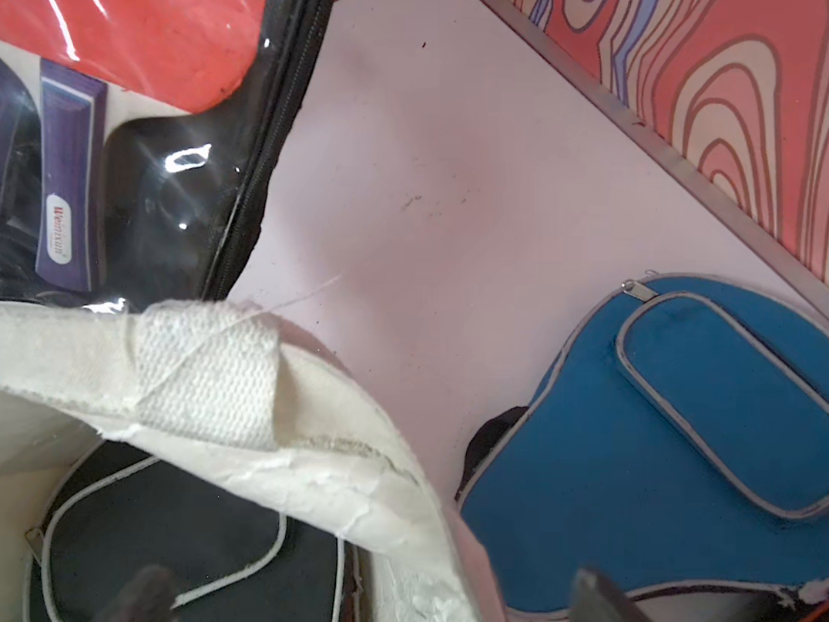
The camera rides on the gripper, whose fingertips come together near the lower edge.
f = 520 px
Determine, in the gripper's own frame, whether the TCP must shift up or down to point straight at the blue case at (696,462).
down
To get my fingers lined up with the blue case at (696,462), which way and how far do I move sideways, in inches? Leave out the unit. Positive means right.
+8.4
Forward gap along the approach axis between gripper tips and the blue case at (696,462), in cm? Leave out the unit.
19.7
